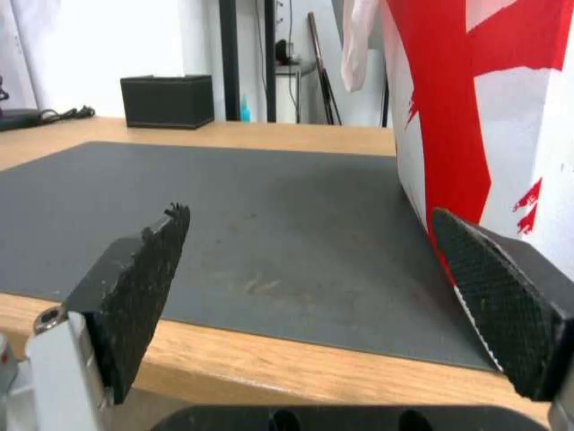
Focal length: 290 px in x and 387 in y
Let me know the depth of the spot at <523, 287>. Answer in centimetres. 7.7 centimetres
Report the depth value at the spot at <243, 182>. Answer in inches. 17.4 inches
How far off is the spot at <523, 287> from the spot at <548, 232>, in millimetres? 123 millimetres
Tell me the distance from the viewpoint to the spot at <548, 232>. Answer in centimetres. 16.4 centimetres
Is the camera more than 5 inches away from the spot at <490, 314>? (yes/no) No
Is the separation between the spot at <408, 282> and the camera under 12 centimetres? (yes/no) No
